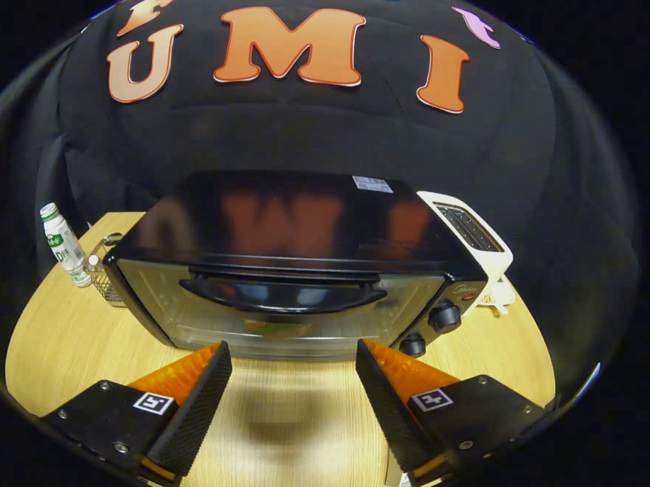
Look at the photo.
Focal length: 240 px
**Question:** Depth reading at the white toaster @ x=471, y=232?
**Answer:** 301 millimeters

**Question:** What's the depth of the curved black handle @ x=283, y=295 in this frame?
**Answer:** 136 millimeters

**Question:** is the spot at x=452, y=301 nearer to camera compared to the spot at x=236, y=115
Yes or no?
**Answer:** yes

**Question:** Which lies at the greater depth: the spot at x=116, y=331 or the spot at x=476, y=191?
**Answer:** the spot at x=476, y=191

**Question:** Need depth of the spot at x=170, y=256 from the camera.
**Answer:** 134 millimeters

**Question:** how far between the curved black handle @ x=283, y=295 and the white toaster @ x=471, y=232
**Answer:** 292 millimeters

